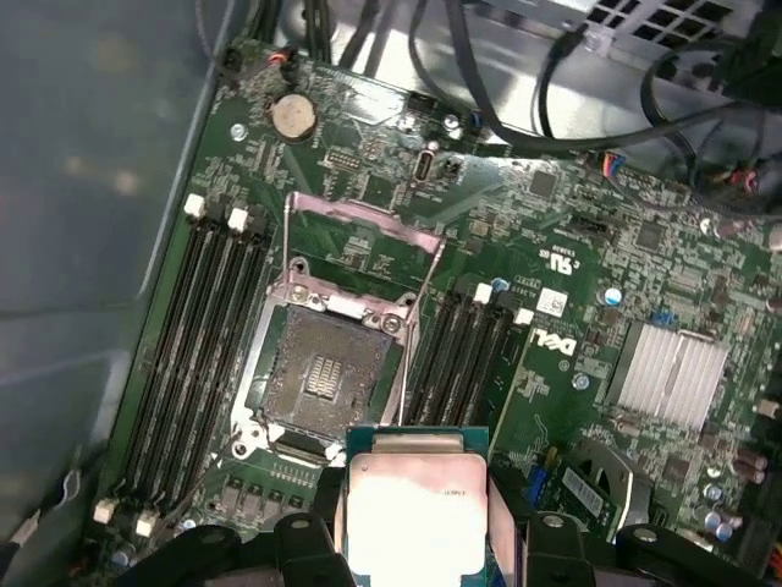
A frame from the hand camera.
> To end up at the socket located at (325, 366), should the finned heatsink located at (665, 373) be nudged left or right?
Left
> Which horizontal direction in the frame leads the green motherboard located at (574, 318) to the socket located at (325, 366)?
Left
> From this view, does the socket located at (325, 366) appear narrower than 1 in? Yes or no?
No
